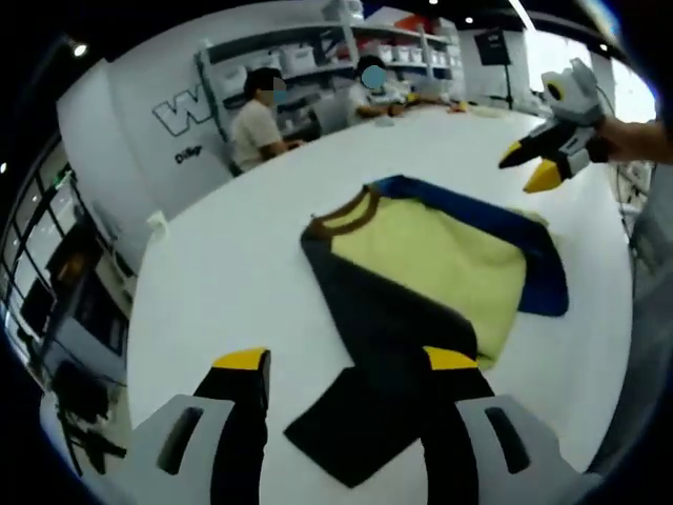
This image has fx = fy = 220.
Input: Please compare the point at (304, 426) and the white table at (242, 274) and say which is nearer to the camera. Format: JSON
Output: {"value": "point at (304, 426)"}
Input: What distance is the point at (472, 231) from the camera at, in cm? No need to be exact. Format: JSON
Output: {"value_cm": 28}
Input: Measure the point at (304, 426) to the white table at (242, 274), straight line. Report lengths in cm. No need to be exact. Format: JSON
Output: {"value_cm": 26}
